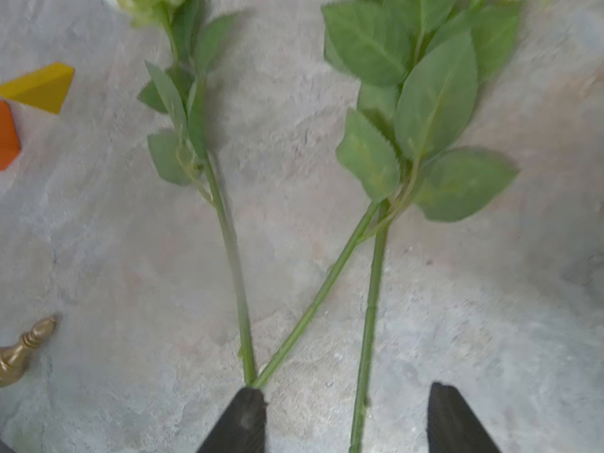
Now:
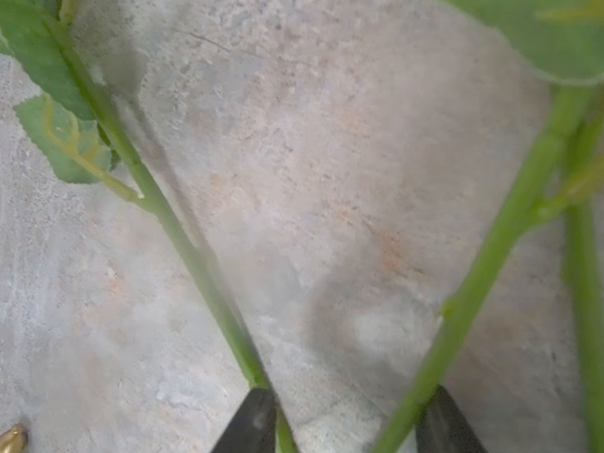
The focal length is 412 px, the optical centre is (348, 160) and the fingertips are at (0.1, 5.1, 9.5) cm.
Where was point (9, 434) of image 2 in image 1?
[46, 321]
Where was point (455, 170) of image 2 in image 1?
[346, 223]
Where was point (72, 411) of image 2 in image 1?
[105, 311]
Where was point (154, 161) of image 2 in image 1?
[220, 185]
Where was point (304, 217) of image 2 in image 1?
[284, 227]
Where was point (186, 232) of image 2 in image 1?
[227, 222]
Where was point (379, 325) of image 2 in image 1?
[303, 278]
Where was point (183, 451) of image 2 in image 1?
[181, 335]
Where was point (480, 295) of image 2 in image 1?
[343, 270]
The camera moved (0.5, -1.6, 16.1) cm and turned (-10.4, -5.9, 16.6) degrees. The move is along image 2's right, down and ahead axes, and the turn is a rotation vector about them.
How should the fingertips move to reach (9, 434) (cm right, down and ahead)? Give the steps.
Match in image 1: (46, 321)
Lens distortion: small
Corrected for the turn = (46, 321) rotated by (10.4, 5.9, -16.6) degrees = (163, 297)
Parallax in x = 163 − 9 = 154 px
Pixels from centre = 163 − 348 = -185 px
Depth = (focal length × move right − pixels from centre × move ahead) / parallax = (412 × 0.5 − (-185) × 16.1) / 154 = (206 − (-2978.5)) / 154 = 3184.5 / 154 = 20.7 cm
Right of the camera ≈ -17.1 cm
Down from the camera ≈ 12.9 cm
Offset = (right, down, depth) − fingertips = (-17.1, 12.9, 20.7) − (0.1, 5.1, 9.5) = (-17.2, 7.8, 11.2) cm
Between the fingers? no
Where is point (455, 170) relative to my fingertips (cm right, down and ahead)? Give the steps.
Match in image 1: (346, 223)
Lens distortion: small
Corrected for the turn = (346, 223) rotated by (10.4, 5.9, -16.6) degrees = (395, 141)
Parallax in x = 395 − 455 = -60 px
Pixels from centre = 395 − 348 = 47 px
Depth = (focal length × move right − pixels from centre × move ahead) / parallax = (412 × 0.5 − 47 × 16.1) / (-60) = (206 − 756.7) / (-60) = -550.7 / (-60) = 9.2 cm
Right of the camera = (x − centre x) × depth / focal length = (455 − 348) × 9.2 / 412 = 2.4 cm
Down from the camera = (y − centre y) × depth / focal length = (170 − 160) × 9.2 / 412 = 0.2 cm
Offset = (right, down, depth) − fingertips = (2.4, 0.2, 9.2) − (0.1, 5.1, 9.5) = (2.3, -4.9, -0.3) cm
Between the fingers? no
